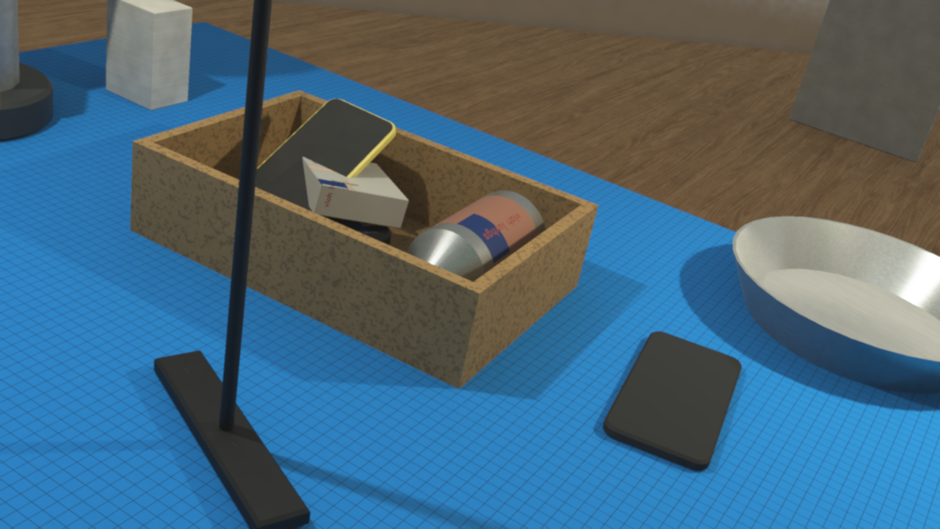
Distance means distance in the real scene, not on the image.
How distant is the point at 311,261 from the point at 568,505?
24.8cm

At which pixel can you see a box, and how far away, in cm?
(148,51), 98.0 cm

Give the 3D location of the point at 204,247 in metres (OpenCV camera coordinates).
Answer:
(-0.198, -0.013, 0.753)

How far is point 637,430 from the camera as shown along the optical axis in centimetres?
65.9

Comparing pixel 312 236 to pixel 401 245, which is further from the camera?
pixel 401 245

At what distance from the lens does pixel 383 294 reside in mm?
683

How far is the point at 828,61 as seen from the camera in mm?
3545

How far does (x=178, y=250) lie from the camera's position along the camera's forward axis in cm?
76.8

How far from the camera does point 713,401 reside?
0.707m

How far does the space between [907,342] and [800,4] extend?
4.074 metres

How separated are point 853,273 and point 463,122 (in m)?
2.163

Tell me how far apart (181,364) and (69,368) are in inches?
2.67

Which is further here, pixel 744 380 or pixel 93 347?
pixel 744 380

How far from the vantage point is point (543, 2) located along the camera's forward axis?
4.171 meters

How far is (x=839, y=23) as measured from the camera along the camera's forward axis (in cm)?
348.6

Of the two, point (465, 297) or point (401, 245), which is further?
point (401, 245)

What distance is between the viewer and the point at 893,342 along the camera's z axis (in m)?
0.847

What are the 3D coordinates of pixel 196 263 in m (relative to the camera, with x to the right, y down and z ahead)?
(-0.206, -0.001, 0.761)
